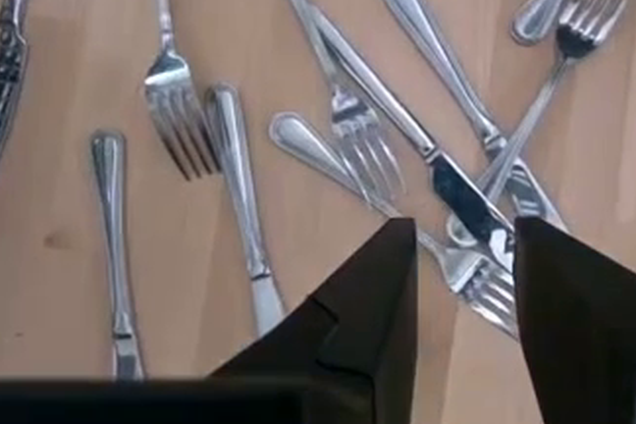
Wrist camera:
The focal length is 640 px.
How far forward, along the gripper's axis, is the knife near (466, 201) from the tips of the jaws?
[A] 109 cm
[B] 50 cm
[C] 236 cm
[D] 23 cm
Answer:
[D] 23 cm
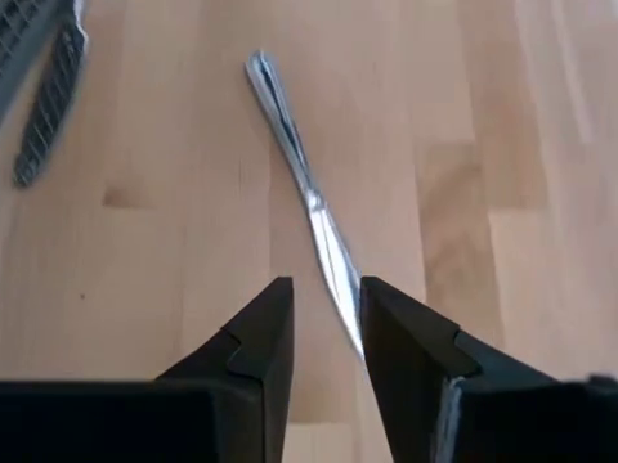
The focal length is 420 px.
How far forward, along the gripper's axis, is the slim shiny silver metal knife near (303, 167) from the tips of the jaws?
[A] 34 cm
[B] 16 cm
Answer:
[B] 16 cm
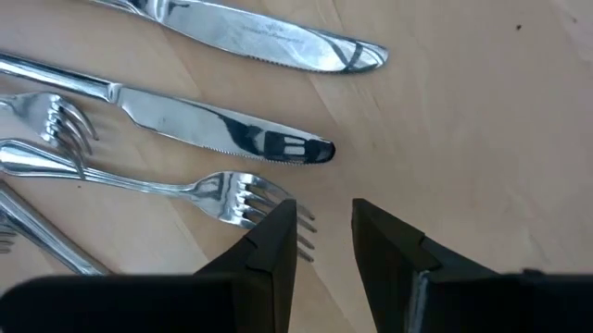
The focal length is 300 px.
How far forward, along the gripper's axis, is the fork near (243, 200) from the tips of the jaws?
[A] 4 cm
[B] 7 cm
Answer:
[A] 4 cm
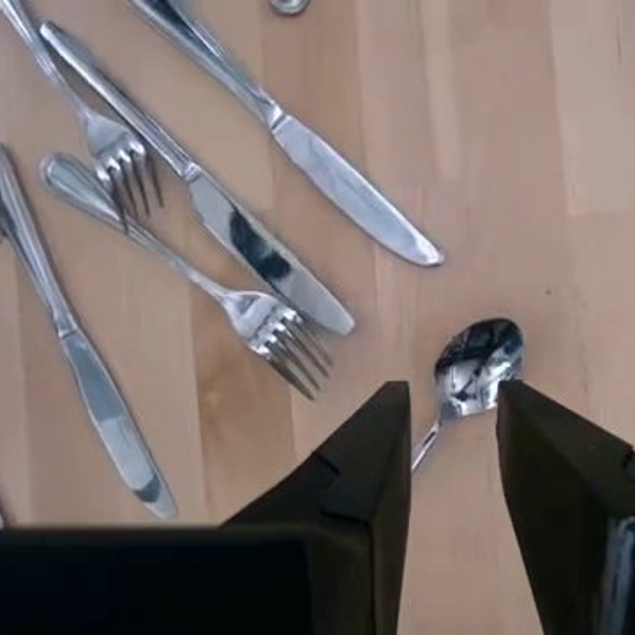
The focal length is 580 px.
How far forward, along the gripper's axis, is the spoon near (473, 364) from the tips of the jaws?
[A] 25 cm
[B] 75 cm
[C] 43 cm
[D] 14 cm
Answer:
[D] 14 cm
